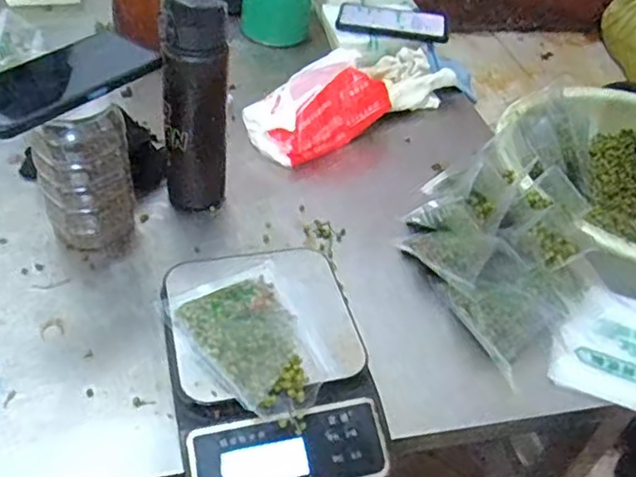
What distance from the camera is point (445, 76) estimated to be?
0.863m

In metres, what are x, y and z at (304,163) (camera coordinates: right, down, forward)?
(-0.016, -0.091, 0.758)

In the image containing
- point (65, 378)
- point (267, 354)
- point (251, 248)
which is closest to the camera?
point (267, 354)

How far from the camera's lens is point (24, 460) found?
1.489ft

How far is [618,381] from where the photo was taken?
547 millimetres

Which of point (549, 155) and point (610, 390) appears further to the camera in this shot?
point (549, 155)

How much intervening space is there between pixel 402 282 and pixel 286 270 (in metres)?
0.144

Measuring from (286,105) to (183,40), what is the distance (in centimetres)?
21.8

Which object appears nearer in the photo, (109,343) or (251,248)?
(109,343)

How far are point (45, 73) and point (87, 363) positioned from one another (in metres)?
0.248

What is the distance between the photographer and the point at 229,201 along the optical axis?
693 millimetres

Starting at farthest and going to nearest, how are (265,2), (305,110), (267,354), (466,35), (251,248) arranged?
(466,35) → (265,2) → (305,110) → (251,248) → (267,354)

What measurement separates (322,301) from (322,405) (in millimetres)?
92

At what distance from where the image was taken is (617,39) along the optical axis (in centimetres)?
220.6

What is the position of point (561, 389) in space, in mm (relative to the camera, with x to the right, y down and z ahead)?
(210, 130, 538)

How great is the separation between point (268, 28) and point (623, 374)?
2.359ft

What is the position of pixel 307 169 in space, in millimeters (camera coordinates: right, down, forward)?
(-13, -83, 754)

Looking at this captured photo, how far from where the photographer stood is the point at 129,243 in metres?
0.627

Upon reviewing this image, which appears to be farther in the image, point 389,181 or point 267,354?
point 389,181

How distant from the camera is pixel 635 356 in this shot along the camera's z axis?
0.574m

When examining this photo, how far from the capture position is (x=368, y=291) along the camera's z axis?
0.618 metres

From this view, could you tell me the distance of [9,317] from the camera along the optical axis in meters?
0.545

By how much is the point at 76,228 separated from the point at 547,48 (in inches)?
73.51
